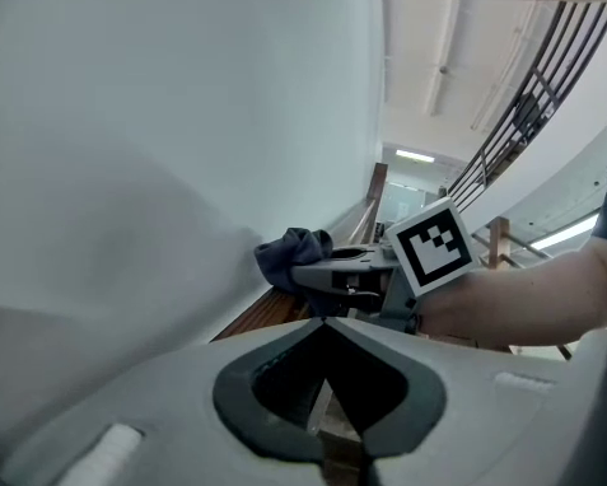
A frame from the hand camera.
**Question:** What's the depth of the spot at (461, 195) in this frame? Give it in feet.
**Answer:** approx. 8.0 ft

**Question:** Where in the image do you see the cloth, and how far from the camera (in feet)? Answer "not visible" if you can't see it.
**Answer:** (293, 251), 0.8 ft

